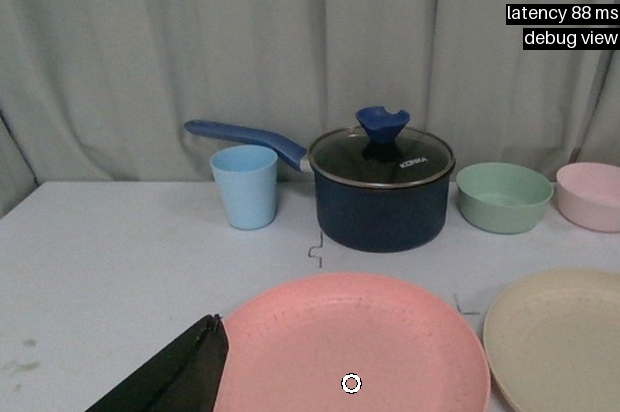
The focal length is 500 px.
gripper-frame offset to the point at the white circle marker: 2.8 cm to the left, then 26.2 cm down, then 21.5 cm forward.
